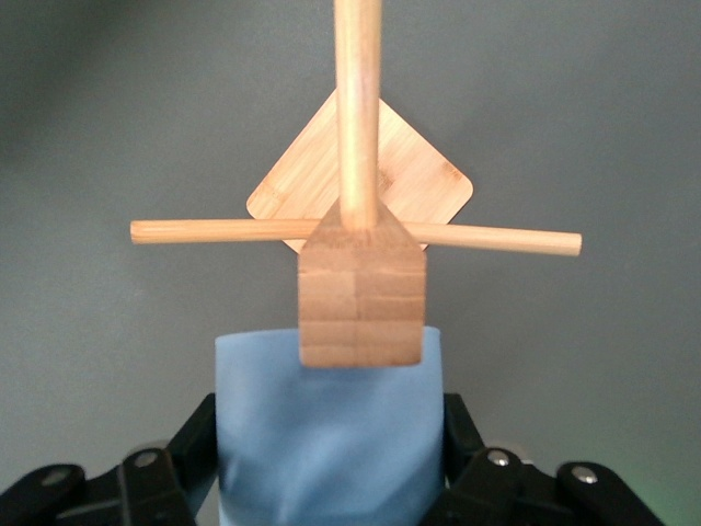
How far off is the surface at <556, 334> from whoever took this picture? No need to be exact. Approx. 44 cm.
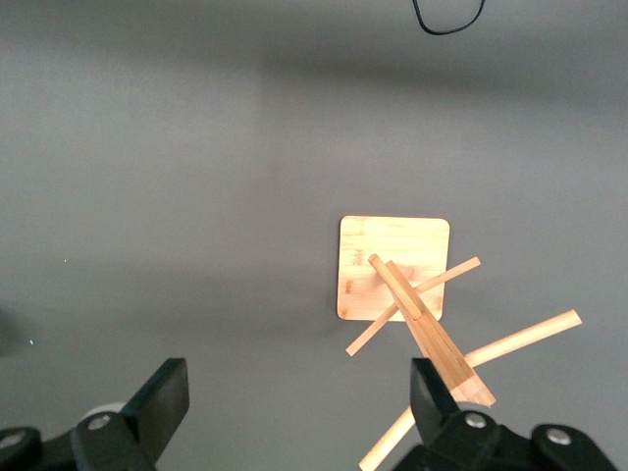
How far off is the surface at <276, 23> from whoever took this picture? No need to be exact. Approx. 53 cm.
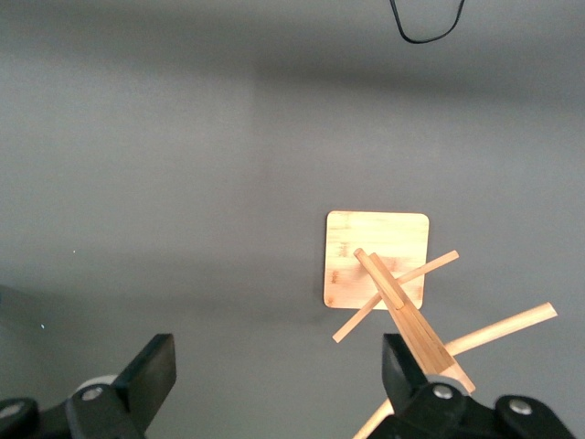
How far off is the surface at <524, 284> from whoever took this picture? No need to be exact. Approx. 58 cm.
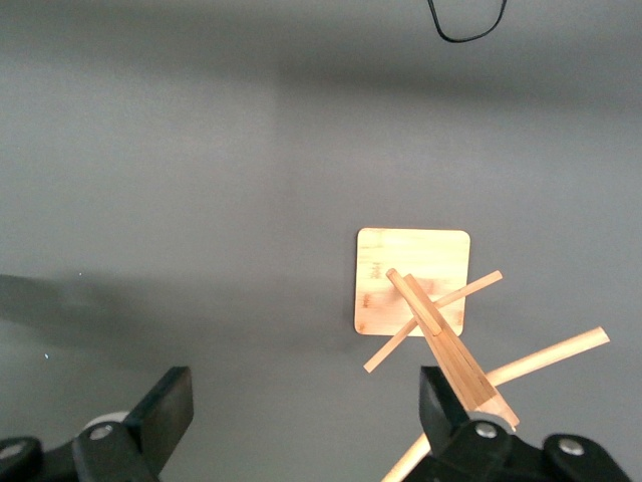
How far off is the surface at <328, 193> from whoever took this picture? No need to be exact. Approx. 57 cm.
